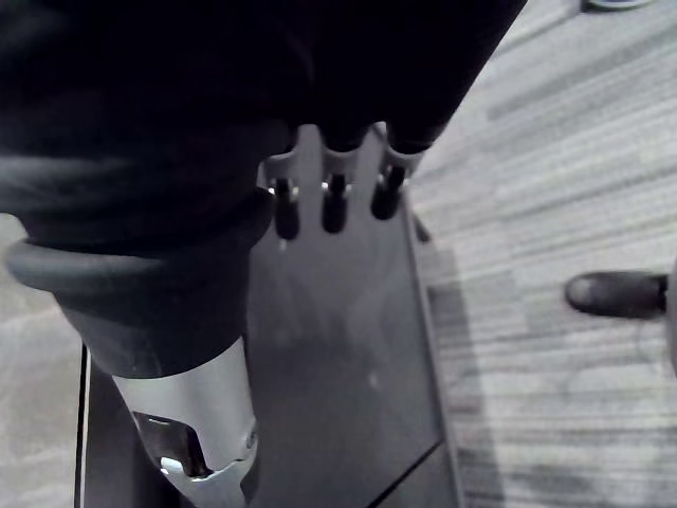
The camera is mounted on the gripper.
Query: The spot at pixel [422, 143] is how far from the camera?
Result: 4.1 inches
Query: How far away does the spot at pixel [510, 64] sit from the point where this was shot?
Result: 24.4 inches
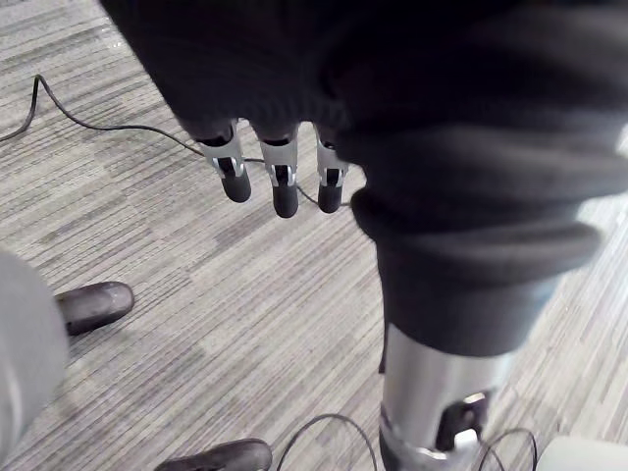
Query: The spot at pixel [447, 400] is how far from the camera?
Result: 2.8 inches
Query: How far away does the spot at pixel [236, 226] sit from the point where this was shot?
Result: 23.3 inches
